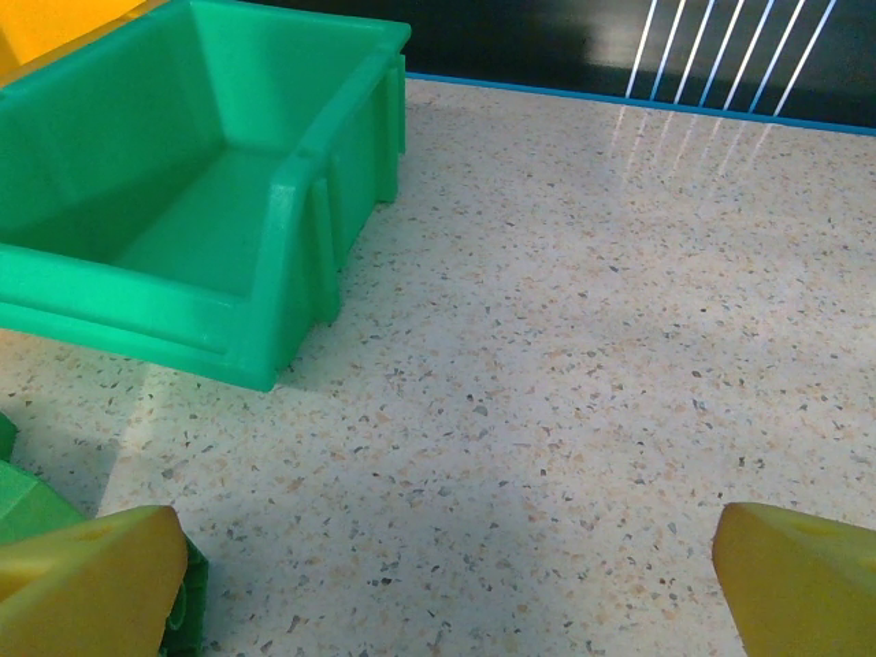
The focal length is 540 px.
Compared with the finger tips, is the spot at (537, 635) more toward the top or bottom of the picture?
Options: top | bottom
bottom
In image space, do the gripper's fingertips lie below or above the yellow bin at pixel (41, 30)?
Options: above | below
below
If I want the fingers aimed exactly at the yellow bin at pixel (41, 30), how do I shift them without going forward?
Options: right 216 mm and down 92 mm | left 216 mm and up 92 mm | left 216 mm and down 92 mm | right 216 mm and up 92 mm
left 216 mm and up 92 mm
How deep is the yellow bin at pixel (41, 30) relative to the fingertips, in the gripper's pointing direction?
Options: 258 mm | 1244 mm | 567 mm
258 mm
